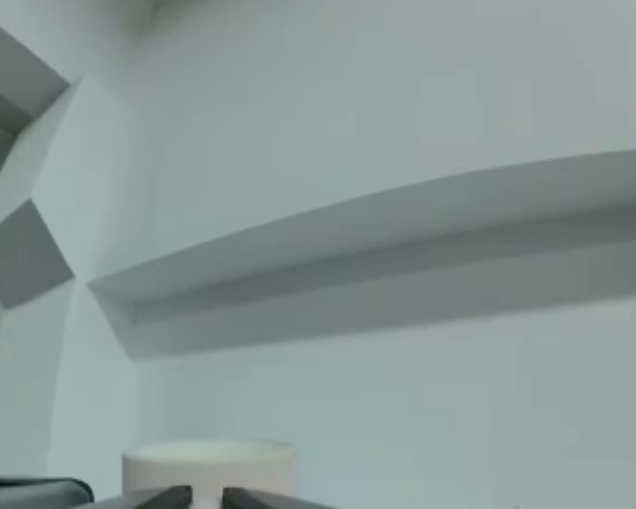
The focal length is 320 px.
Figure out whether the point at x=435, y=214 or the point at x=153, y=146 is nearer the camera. the point at x=435, y=214
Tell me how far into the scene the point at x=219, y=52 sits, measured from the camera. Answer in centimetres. about 88.1 cm
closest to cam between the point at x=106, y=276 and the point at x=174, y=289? the point at x=106, y=276
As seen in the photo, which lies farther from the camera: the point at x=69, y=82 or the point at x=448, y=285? the point at x=69, y=82
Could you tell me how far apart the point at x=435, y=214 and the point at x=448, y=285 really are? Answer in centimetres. about 11.9 cm
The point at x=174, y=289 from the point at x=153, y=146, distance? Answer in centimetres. about 37.9 cm
